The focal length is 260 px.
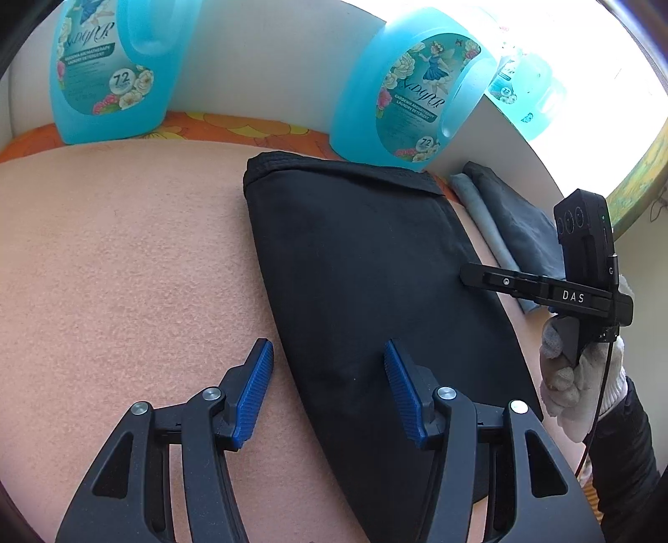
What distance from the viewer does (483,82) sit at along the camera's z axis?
199 mm

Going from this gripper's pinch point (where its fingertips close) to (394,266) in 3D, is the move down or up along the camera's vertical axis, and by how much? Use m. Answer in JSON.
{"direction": "up", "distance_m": 0.041}

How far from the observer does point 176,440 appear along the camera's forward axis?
57mm

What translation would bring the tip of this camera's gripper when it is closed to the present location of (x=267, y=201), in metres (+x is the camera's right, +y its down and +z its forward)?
(-0.038, -0.080, 0.016)

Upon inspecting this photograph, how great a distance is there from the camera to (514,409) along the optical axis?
5.8 centimetres

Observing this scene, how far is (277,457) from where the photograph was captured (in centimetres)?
9.0

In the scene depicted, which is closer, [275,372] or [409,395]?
[409,395]

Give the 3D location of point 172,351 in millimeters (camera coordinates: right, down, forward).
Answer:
(-72, 34, 95)

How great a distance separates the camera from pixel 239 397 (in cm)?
7.3

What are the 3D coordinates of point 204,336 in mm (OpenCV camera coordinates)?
(-59, 29, 107)

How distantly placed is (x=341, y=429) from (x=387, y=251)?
10.9 centimetres

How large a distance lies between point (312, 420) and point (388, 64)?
302 mm

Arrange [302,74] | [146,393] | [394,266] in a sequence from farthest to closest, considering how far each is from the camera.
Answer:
1. [302,74]
2. [394,266]
3. [146,393]

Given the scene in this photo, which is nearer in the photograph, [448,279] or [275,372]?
[275,372]

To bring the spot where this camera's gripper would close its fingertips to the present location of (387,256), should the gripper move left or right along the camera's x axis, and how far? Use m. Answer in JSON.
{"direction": "right", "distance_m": 0.036}

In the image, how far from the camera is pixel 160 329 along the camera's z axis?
98mm

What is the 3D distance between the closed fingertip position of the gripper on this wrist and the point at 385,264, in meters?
0.058

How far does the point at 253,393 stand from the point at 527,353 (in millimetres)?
301

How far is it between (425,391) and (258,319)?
8.7 centimetres

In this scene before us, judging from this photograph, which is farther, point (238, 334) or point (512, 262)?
point (512, 262)

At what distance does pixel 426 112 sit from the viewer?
0.224m

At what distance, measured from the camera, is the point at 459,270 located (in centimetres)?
19.0

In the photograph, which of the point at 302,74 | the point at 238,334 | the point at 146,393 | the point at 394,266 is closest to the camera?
the point at 146,393

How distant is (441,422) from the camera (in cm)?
6.5

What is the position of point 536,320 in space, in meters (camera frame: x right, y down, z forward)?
(0.296, 0.064, 0.274)

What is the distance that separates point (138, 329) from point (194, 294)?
1.38 inches

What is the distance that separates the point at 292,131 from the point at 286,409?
0.984ft
